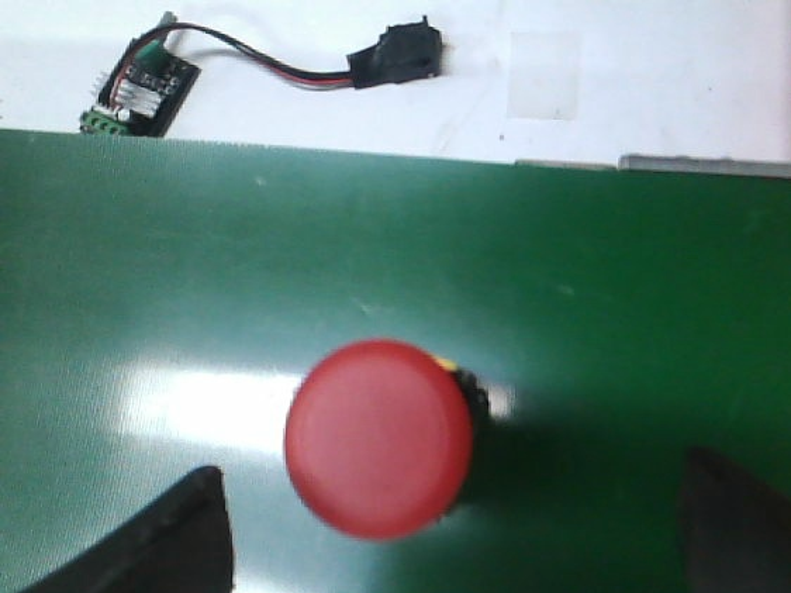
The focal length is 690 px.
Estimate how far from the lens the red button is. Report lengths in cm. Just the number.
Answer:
11.3
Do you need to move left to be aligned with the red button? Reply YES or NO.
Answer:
YES.
